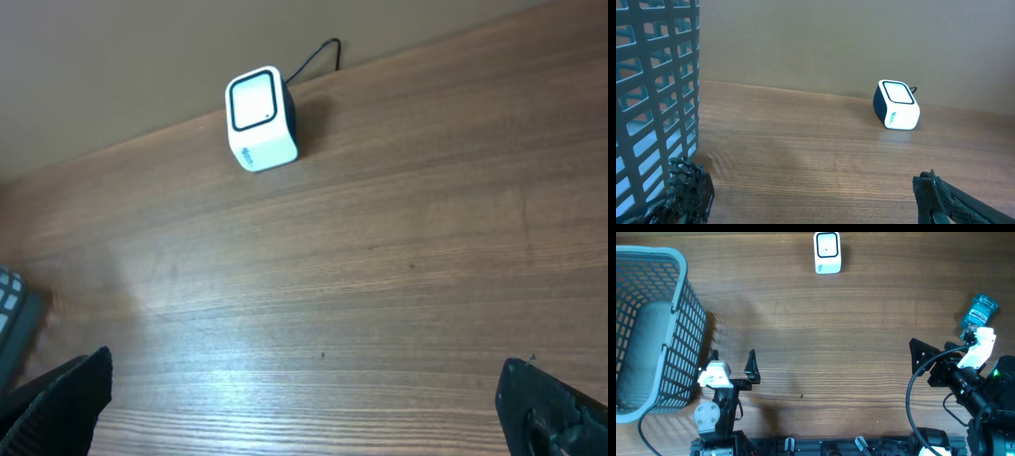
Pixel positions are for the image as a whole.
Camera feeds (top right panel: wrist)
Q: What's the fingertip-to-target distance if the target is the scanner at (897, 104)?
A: 0.441 m
